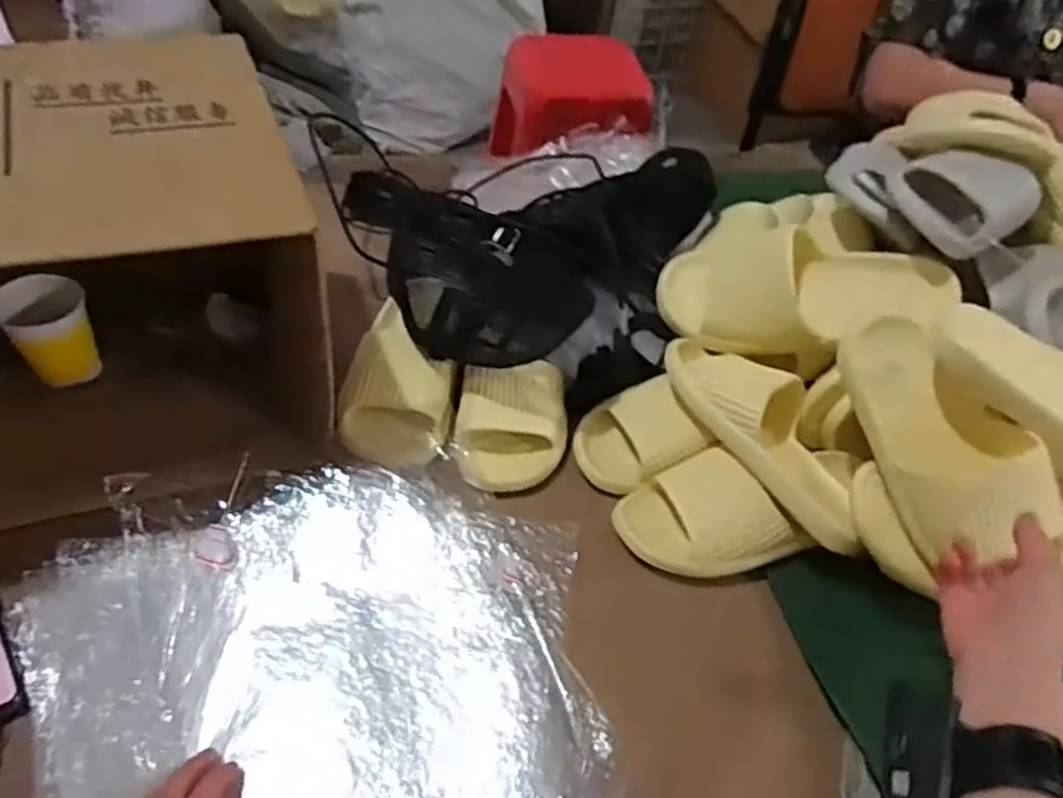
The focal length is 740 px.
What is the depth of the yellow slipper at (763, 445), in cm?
66.3
